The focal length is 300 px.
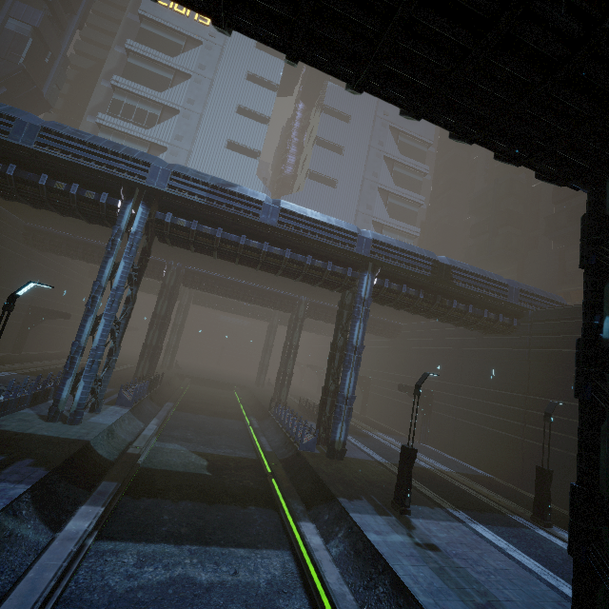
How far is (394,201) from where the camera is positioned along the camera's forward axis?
51594 mm

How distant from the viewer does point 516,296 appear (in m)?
21.8

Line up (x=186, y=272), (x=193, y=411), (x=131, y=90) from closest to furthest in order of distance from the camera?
(x=193, y=411) → (x=186, y=272) → (x=131, y=90)

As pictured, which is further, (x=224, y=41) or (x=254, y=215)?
(x=224, y=41)

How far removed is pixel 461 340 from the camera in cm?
2741

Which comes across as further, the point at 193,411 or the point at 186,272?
the point at 186,272

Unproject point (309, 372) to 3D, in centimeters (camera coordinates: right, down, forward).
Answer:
(113, 1466, 6562)

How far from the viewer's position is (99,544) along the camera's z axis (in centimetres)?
848

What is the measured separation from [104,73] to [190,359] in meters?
53.0

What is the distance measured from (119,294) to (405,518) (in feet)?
52.9

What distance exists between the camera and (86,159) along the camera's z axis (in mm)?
15234

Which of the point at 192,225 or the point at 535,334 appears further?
the point at 535,334

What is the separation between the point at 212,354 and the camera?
236 feet

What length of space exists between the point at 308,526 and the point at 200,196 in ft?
52.3

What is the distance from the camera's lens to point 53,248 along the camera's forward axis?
1103 inches

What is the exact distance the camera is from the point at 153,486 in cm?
1228

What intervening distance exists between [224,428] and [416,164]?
52.1 metres

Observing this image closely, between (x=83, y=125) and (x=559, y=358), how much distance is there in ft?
193

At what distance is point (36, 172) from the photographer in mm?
15039

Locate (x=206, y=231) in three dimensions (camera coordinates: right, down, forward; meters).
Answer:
(-5.42, -4.01, 16.77)

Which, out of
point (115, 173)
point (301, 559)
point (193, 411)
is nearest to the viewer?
point (301, 559)

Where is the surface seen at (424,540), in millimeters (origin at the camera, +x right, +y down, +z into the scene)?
(4067, 7990, 10289)

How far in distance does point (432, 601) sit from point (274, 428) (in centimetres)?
1709
